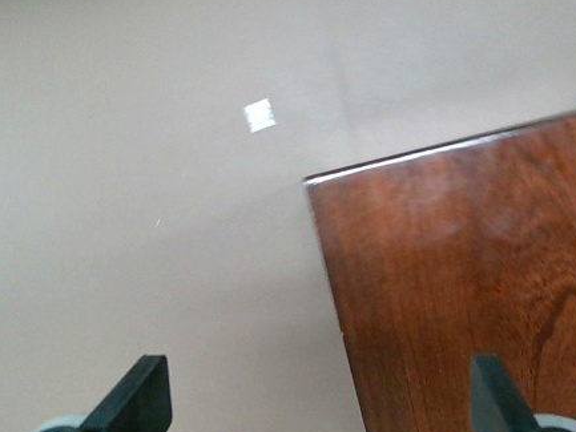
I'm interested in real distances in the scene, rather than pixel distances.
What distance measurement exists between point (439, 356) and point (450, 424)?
50 millimetres

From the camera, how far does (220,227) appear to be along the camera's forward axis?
582mm

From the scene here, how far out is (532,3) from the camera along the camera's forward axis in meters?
0.507

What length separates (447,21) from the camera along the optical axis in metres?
0.522

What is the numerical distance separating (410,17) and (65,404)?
0.594 metres

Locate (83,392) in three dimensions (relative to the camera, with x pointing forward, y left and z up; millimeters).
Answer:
(630, 241, -209)

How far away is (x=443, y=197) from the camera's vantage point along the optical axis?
342mm

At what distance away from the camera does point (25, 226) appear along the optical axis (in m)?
0.618

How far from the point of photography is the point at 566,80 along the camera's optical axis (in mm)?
510

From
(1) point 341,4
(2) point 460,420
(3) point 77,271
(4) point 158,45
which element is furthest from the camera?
(3) point 77,271

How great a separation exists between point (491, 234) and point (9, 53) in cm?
55.7

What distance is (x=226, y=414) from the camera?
60.5cm

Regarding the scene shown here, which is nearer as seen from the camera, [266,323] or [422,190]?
[422,190]

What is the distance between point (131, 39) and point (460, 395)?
487mm

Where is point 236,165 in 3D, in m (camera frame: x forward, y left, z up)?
(0.572, 0.056, 0.056)

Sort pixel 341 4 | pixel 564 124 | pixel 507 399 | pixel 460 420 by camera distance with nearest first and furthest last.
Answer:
pixel 507 399 → pixel 564 124 → pixel 460 420 → pixel 341 4

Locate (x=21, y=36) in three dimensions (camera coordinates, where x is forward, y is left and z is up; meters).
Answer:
(0.594, 0.300, 0.203)

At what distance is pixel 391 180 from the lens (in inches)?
13.61

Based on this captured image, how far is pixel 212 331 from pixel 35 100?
1.087ft

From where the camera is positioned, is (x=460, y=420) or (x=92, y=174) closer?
(x=460, y=420)

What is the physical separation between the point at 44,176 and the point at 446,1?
48.6 cm

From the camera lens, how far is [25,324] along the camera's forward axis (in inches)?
24.87

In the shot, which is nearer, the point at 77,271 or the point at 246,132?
the point at 246,132
